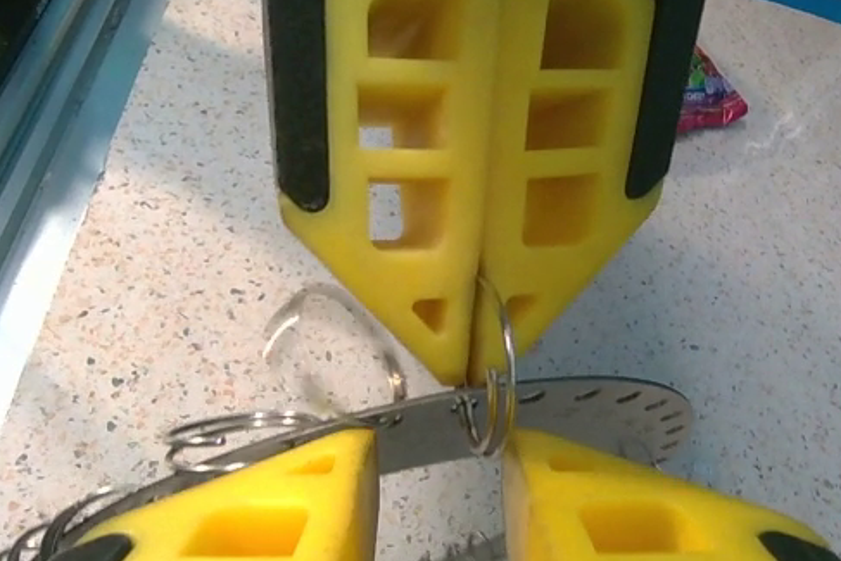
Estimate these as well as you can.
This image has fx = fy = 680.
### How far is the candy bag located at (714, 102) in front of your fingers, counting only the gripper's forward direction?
approximately 378 mm

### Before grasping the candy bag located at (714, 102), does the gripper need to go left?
nope

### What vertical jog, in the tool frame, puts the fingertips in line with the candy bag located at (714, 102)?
64 mm down

